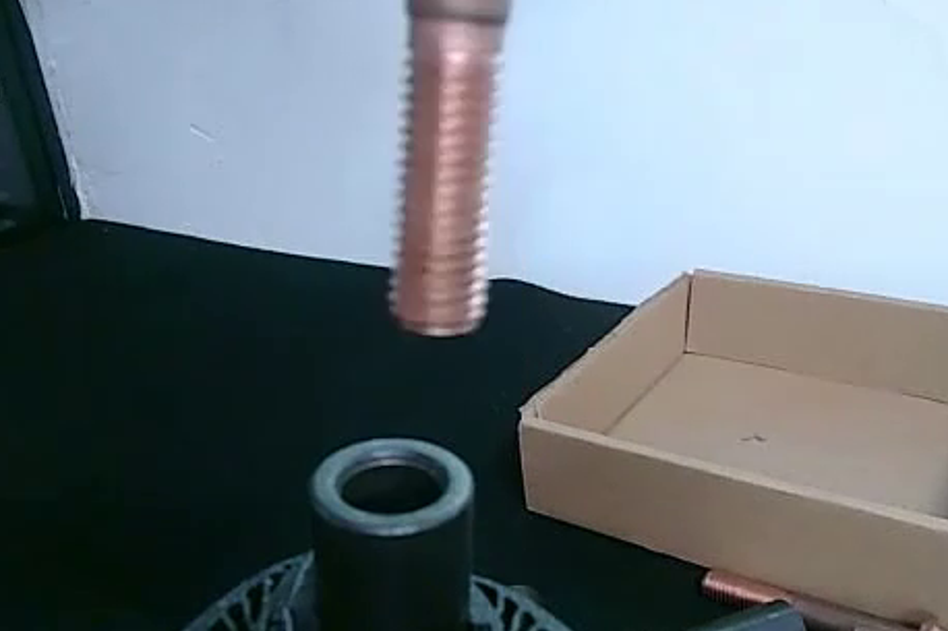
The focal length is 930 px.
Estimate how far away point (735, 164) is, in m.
0.442
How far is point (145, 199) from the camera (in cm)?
69.5
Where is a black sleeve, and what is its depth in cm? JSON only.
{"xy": [392, 578], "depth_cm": 10.4}
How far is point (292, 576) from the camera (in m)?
0.125
